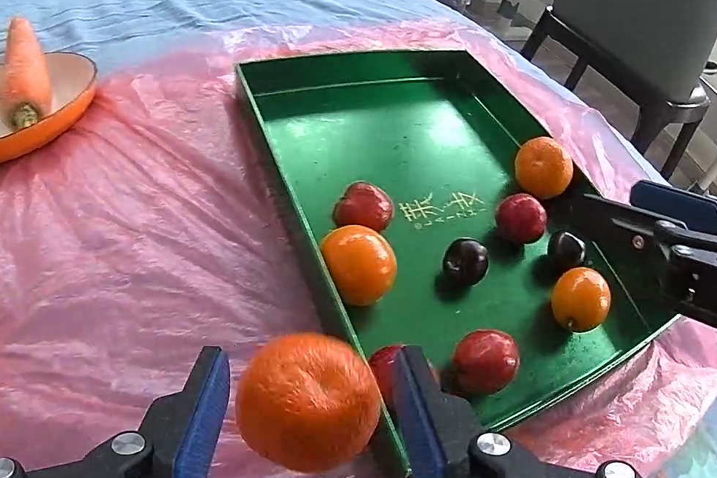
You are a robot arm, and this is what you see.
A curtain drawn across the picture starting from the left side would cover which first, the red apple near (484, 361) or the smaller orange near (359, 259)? the smaller orange
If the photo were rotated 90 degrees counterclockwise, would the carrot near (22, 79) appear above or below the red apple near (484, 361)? below
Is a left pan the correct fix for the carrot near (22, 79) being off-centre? yes
